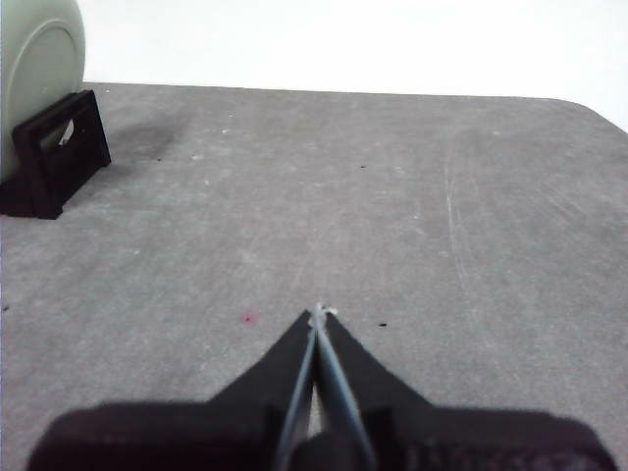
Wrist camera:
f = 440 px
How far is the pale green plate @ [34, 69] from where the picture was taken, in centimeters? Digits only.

34.9

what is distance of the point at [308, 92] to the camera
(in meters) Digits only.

0.716

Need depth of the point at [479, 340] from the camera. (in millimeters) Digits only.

282

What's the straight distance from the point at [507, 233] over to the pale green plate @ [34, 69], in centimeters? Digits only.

41.1

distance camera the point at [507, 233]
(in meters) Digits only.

0.387

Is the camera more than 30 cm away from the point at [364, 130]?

yes

